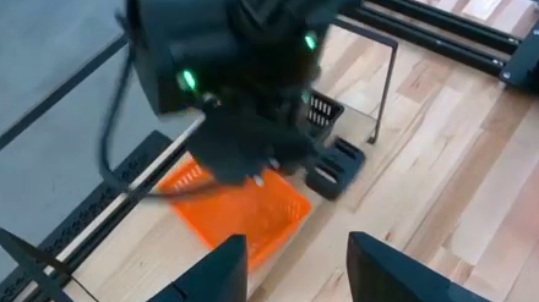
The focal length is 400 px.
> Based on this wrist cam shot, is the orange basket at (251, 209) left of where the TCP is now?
Yep.
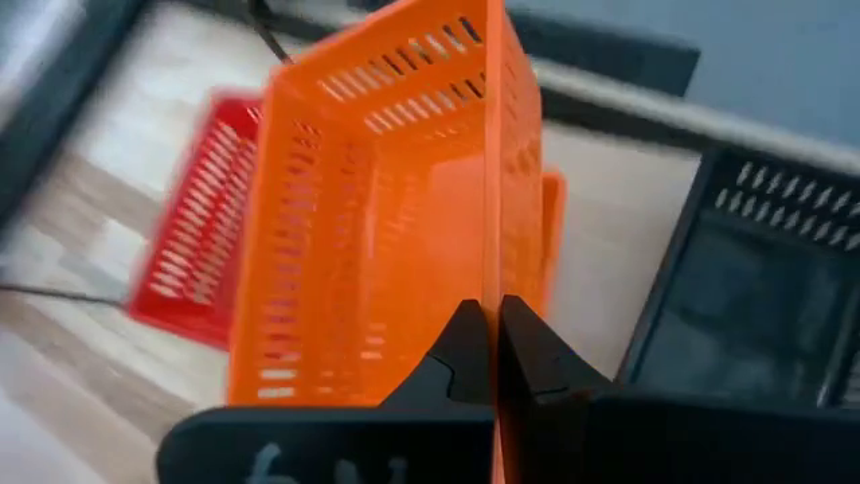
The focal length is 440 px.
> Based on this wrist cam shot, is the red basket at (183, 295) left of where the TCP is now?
Yep.
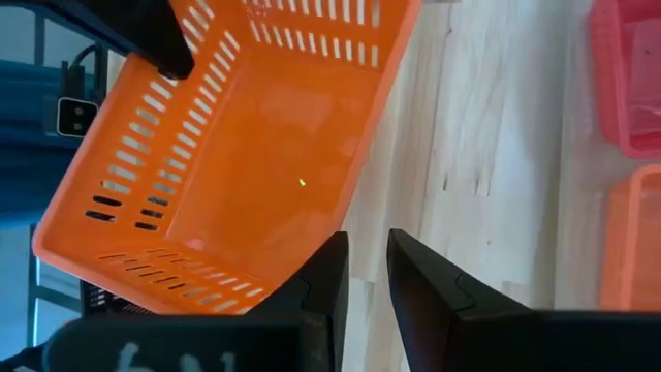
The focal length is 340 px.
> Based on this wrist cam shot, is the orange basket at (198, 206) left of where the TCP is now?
Yep.
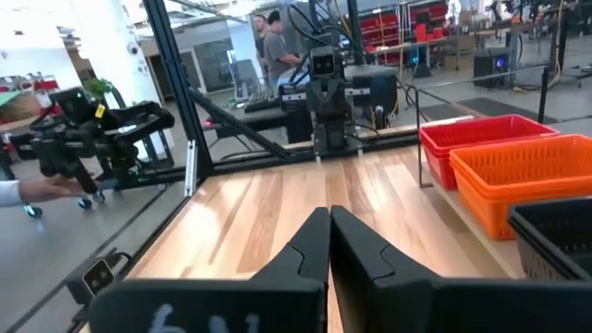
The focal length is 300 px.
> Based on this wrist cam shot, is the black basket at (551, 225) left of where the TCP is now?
Nope.
